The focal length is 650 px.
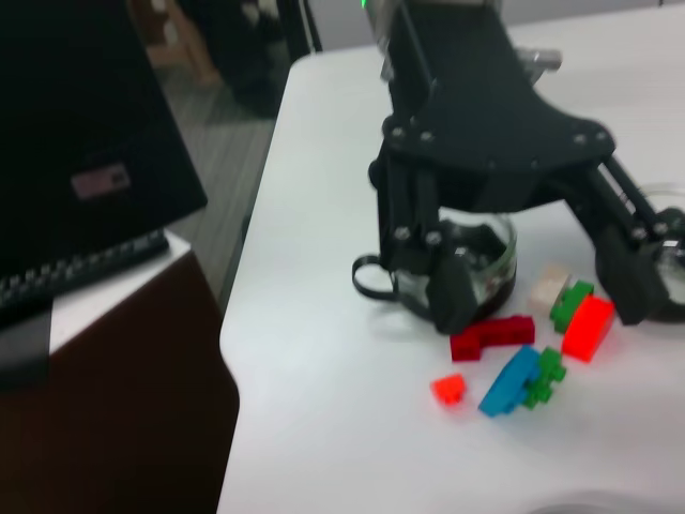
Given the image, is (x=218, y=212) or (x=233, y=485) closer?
(x=233, y=485)

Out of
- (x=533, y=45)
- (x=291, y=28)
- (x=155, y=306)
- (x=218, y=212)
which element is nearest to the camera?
(x=533, y=45)

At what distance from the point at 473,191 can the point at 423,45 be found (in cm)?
7.0

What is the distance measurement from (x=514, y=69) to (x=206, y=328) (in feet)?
2.199

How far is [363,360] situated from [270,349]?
60mm

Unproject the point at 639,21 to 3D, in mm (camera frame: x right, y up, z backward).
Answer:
(271, 223, -611)

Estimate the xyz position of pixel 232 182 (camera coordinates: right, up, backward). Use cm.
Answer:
(-32.6, 21.8, -181.6)

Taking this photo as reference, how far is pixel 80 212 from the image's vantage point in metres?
0.642

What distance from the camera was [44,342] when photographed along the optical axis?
70.6 centimetres

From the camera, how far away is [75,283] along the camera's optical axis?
760mm

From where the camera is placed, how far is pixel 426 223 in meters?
0.236

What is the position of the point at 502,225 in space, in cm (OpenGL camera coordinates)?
(9.0, 2.1, -38.3)

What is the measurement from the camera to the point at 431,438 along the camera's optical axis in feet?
1.107

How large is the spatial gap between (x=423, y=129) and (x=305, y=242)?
0.229 metres

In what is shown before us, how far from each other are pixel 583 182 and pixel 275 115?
6.068ft

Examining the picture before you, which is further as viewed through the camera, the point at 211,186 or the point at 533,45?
the point at 211,186

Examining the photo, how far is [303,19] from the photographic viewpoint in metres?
1.032

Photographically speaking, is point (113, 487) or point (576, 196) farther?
point (113, 487)

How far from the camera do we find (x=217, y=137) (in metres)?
2.003

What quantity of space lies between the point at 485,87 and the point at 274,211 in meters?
0.264

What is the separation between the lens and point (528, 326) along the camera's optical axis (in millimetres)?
358

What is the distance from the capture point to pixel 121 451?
2.643ft

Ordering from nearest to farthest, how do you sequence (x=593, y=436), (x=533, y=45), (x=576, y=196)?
(x=576, y=196)
(x=593, y=436)
(x=533, y=45)
